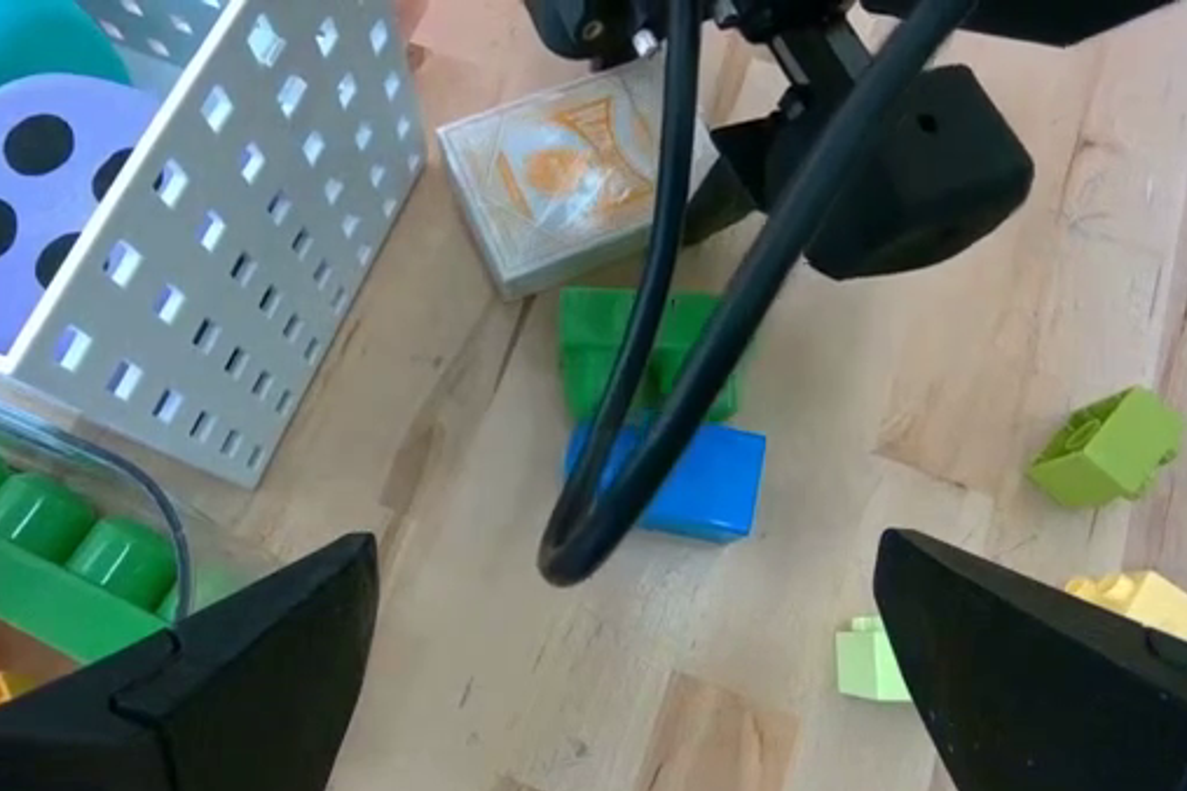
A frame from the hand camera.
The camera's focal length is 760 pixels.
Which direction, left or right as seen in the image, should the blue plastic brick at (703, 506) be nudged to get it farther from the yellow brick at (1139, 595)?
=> left
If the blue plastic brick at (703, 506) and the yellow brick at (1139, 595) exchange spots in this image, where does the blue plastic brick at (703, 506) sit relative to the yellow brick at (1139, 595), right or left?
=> right
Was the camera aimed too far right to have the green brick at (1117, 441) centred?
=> no
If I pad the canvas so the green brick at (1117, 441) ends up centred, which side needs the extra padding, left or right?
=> right
